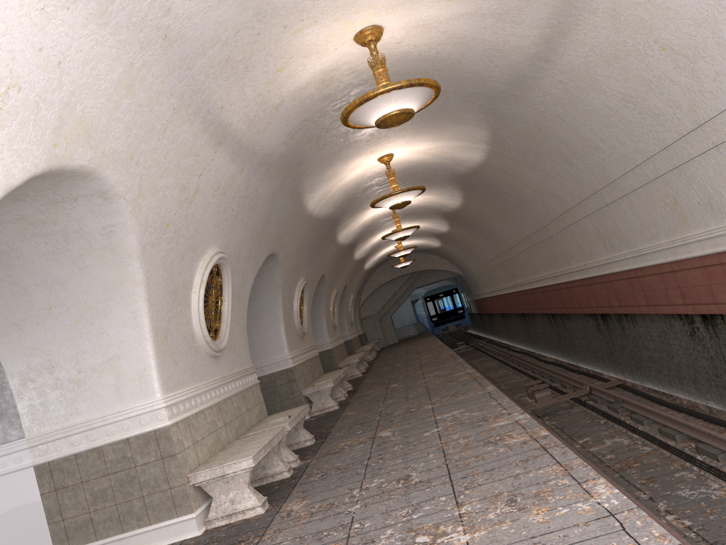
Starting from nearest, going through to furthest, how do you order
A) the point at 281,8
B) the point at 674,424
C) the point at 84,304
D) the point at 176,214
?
the point at 281,8
the point at 84,304
the point at 176,214
the point at 674,424

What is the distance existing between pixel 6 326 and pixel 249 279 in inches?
150

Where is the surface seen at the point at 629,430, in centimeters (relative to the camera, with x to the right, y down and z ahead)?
(367, 218, 867)

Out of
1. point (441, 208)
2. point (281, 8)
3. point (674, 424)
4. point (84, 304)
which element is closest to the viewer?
point (281, 8)

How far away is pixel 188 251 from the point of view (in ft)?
21.0

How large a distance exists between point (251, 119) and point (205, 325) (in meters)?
2.22

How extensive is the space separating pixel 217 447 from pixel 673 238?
18.8ft

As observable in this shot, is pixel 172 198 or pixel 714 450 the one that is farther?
pixel 714 450

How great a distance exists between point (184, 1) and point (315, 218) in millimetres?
7617

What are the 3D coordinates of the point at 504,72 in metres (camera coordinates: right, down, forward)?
(1.64, -2.32, 7.28)

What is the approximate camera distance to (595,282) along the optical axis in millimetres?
10988

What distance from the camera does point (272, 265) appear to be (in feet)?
35.4

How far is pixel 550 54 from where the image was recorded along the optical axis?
6.53 m

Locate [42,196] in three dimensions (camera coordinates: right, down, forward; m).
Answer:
(-2.26, -0.54, 4.44)

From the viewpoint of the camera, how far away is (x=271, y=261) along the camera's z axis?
10628mm

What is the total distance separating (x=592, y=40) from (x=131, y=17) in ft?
13.7

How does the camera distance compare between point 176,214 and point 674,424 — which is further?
point 674,424

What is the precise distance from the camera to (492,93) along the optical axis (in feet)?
26.3

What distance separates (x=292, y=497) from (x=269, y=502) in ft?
0.79

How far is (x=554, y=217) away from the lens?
458 inches

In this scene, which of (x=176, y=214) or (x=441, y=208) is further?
(x=441, y=208)

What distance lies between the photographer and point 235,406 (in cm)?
749

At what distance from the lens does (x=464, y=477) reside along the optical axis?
4.74m
